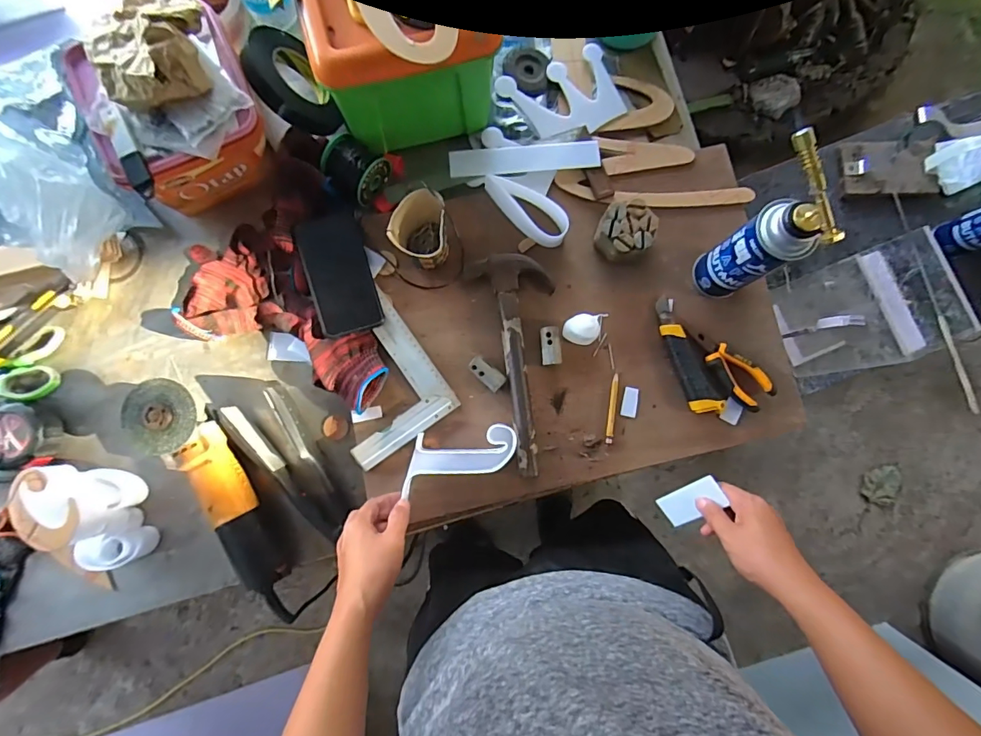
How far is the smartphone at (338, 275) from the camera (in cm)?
62.3
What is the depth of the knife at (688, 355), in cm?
63.0
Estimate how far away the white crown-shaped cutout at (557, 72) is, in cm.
68.1
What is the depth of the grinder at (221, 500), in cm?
58.0
